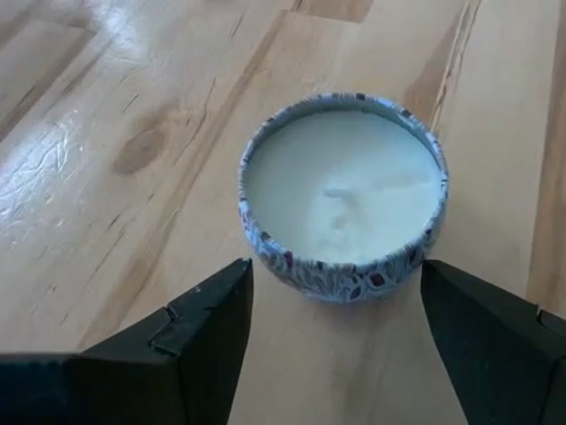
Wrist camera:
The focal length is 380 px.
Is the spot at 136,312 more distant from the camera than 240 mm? no
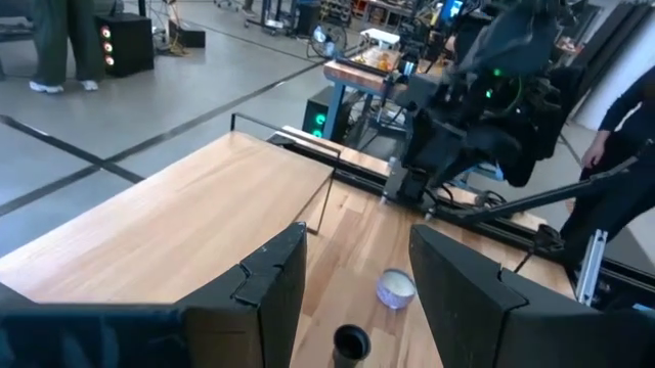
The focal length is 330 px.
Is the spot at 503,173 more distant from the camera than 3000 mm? no
